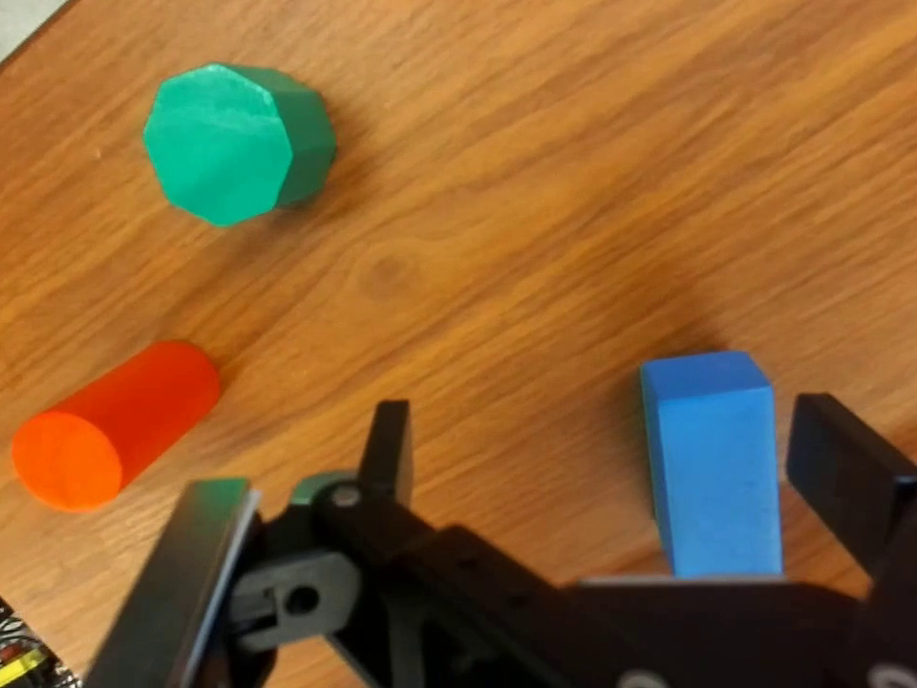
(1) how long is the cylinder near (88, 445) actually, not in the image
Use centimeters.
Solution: 6.6
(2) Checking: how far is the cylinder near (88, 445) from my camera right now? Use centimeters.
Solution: 18.5
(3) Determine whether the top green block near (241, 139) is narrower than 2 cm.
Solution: no
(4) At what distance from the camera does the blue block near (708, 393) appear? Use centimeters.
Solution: 18.1
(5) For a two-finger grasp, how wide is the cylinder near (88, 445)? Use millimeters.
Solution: 29
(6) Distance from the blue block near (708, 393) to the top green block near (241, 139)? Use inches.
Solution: 5.3
